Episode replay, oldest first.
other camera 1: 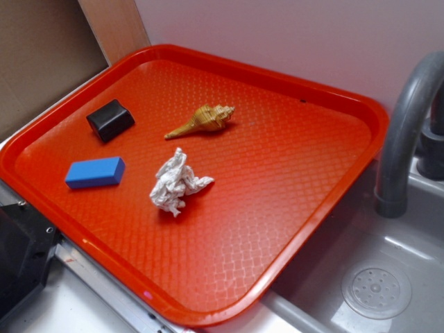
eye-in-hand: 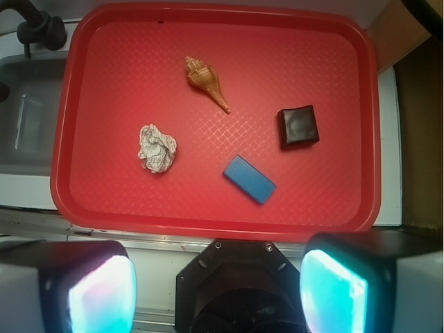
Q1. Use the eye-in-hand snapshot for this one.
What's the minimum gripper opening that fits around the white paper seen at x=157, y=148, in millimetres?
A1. 40 millimeters

